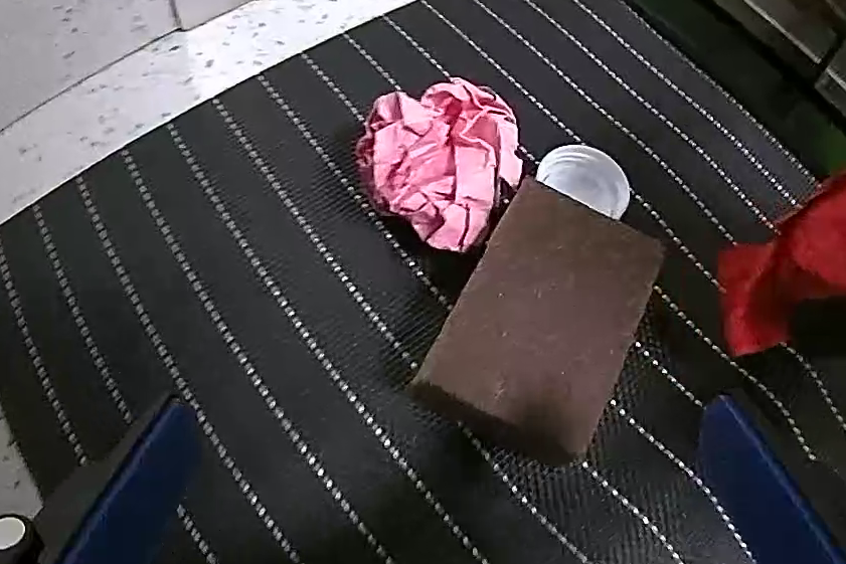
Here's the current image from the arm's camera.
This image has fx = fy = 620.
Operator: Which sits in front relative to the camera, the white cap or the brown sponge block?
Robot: the brown sponge block
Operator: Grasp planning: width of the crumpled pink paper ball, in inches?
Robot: 1.9 inches
